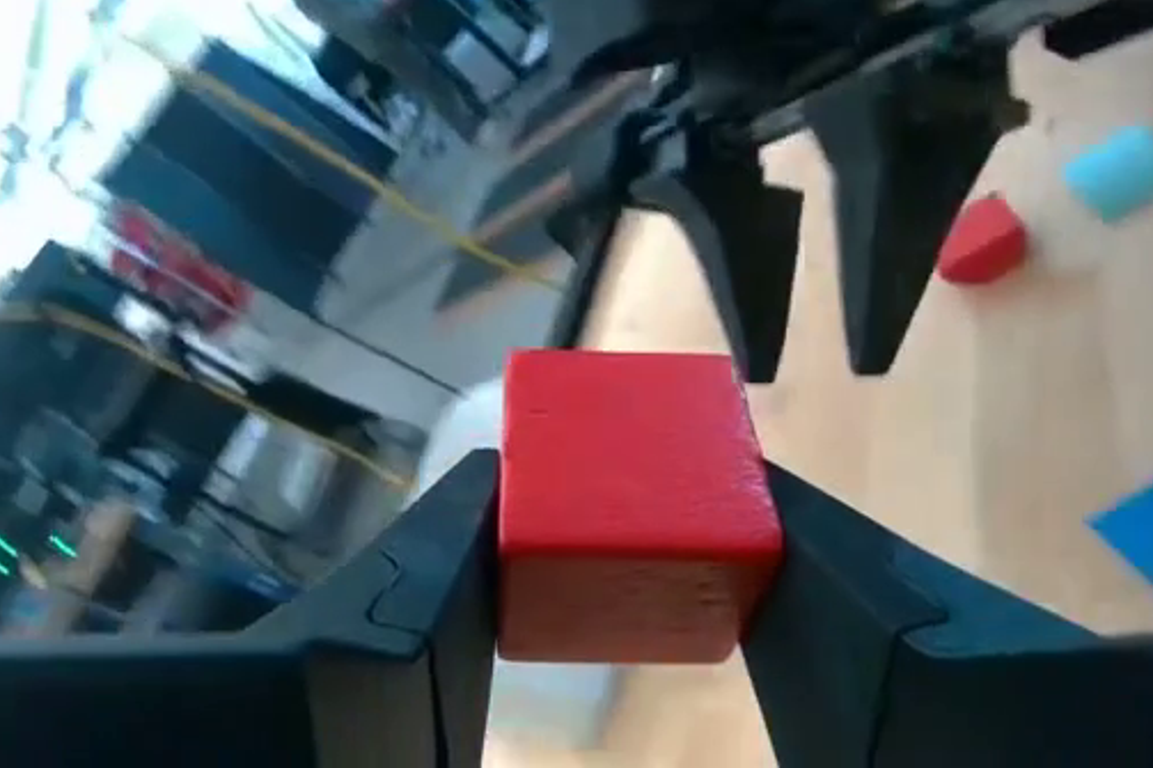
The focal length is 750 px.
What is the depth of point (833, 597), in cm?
6.8
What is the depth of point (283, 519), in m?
3.164
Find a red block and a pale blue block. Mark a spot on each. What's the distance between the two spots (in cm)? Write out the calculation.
Red block: at (638, 519), depth ≈ 7.9 cm
Pale blue block: at (1122, 173), depth ≈ 30.3 cm
Gap across the image ≈ 25.0 cm
Depth gap = 30.3 - 7.9 = 22.4 cm
Distance = sqrt(gap across the image^2 + depth gap^2) = sqrt(25.0^2 + 22.4^2) = 33.6 cm
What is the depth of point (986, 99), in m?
0.187
